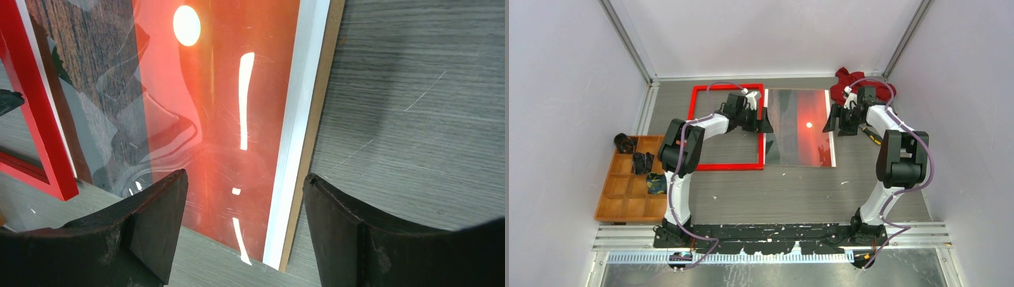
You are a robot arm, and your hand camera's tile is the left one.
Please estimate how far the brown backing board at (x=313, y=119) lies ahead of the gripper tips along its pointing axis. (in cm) 4.3cm
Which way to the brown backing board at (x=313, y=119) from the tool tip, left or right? right
